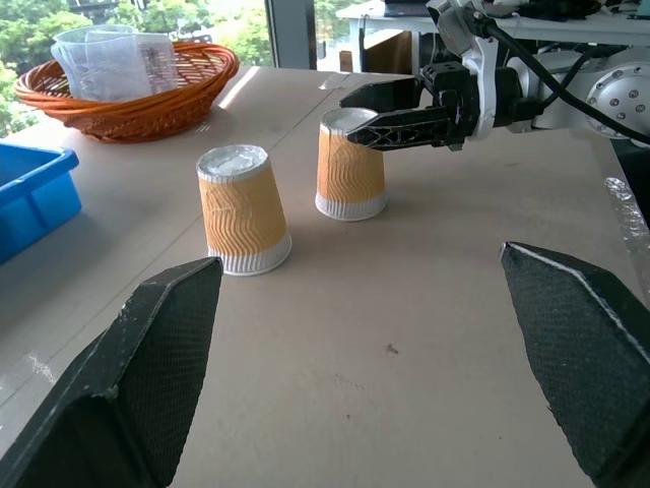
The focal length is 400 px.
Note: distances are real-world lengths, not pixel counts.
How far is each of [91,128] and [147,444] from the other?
53.0cm

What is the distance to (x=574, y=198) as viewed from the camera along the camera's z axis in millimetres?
379

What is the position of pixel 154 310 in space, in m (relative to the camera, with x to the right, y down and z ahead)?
(-0.029, 0.011, 0.068)

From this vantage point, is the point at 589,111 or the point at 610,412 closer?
the point at 610,412

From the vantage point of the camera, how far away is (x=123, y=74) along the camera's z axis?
51.4 cm

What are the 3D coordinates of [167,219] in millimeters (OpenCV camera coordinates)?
(-151, -24, 383)

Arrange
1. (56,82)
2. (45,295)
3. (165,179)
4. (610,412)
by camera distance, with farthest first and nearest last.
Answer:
(56,82)
(165,179)
(45,295)
(610,412)

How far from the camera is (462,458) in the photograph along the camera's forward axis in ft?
0.65

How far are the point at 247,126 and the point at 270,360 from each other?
38.5 centimetres

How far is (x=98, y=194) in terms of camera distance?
422 millimetres

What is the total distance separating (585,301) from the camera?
0.07 meters

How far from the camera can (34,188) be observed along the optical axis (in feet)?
1.08

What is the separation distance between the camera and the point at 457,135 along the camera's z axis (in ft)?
1.01

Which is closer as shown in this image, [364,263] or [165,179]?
[364,263]

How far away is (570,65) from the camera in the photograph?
12.00 inches

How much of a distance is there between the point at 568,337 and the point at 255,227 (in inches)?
10.04

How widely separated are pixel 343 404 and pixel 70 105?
47.0cm

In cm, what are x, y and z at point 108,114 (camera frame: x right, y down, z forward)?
(-25.0, -15.0, 46.0)

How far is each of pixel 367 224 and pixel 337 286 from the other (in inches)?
3.25

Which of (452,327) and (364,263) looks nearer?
(452,327)

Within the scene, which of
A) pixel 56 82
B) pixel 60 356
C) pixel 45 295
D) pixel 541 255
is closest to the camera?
pixel 541 255

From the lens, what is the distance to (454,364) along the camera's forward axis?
0.803 ft

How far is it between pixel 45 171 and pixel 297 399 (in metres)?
0.29
